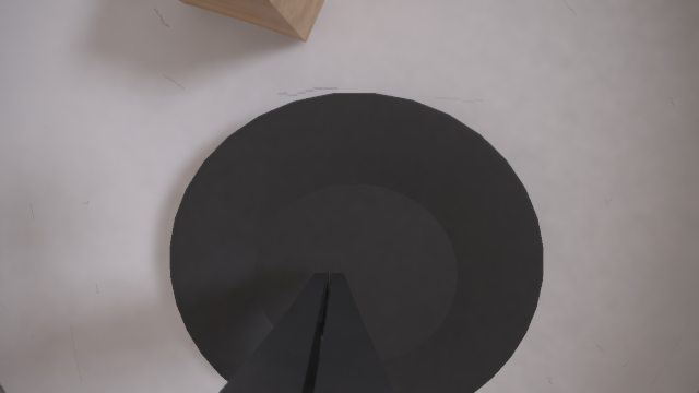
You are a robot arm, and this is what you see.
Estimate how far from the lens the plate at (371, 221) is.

5.4 inches

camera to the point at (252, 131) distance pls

4.7 inches

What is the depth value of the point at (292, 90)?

5.1 inches

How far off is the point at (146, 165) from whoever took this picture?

5.5 inches

